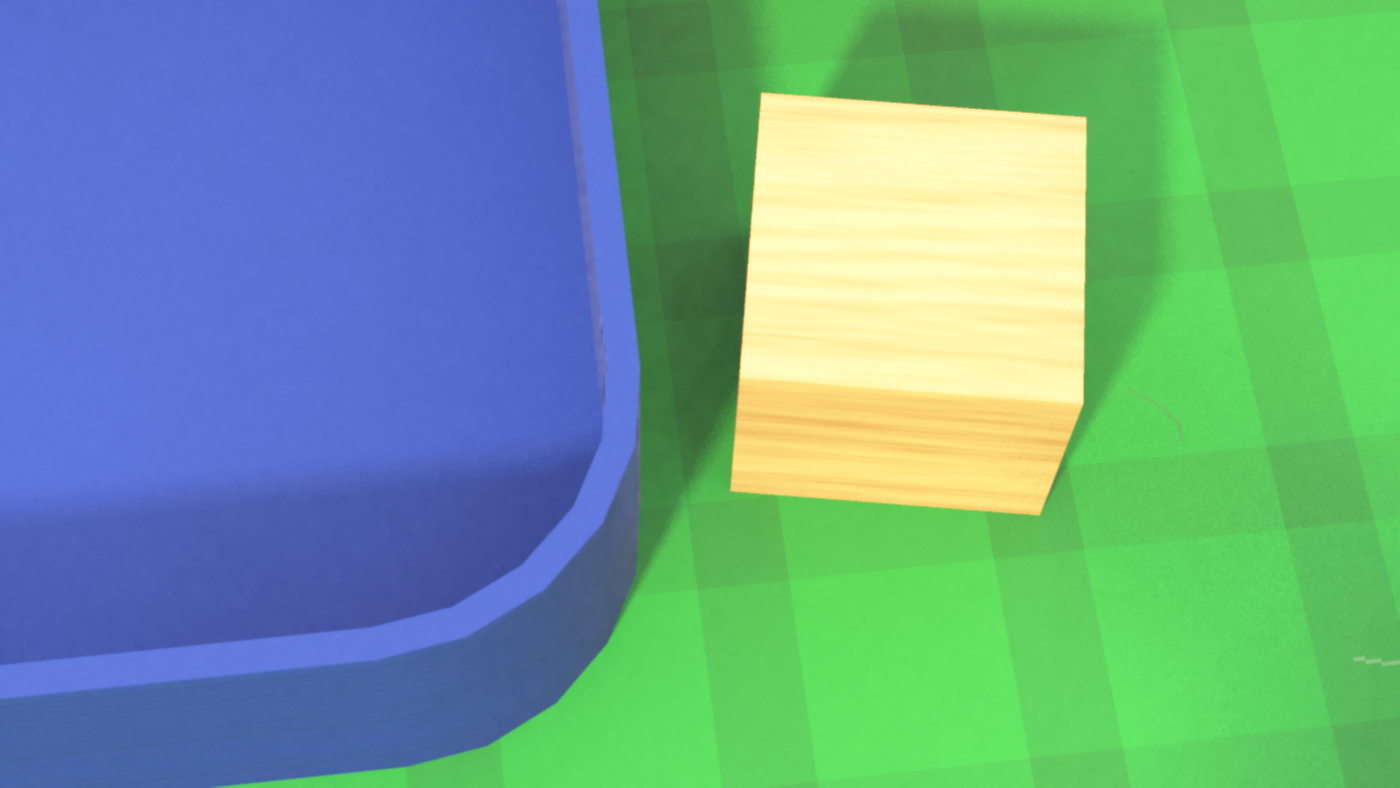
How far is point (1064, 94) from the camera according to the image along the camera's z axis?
40.4 cm

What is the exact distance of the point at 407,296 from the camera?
382mm

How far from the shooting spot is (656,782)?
35.4 centimetres

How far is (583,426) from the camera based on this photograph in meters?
0.374

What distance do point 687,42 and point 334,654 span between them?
0.140 meters

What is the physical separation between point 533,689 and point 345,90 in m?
0.110

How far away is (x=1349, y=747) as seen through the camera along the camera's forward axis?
0.358 meters

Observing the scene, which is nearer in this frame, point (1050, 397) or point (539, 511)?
point (1050, 397)

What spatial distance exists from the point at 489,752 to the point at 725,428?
6.2 cm

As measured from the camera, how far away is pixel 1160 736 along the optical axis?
1.175 feet

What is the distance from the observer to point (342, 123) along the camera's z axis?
0.395 m

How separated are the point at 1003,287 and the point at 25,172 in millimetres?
158

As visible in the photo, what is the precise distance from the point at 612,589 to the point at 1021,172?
83 millimetres

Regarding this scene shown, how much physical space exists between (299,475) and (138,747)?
0.054 m

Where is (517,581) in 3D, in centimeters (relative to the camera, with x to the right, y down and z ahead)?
(-2.3, 2.4, 31.5)

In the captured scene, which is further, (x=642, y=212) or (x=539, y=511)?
(x=642, y=212)

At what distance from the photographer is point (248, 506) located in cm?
36.7

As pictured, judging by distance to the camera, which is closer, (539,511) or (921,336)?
(921,336)

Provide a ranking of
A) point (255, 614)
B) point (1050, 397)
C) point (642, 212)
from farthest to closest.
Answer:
point (642, 212)
point (255, 614)
point (1050, 397)

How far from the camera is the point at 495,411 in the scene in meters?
0.374

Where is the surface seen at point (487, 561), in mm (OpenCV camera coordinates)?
(-32, 25, 364)

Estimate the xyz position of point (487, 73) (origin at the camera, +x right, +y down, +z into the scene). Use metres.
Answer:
(-0.035, -0.052, 0.400)

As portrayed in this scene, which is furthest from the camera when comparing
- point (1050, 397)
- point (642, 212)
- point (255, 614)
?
point (642, 212)
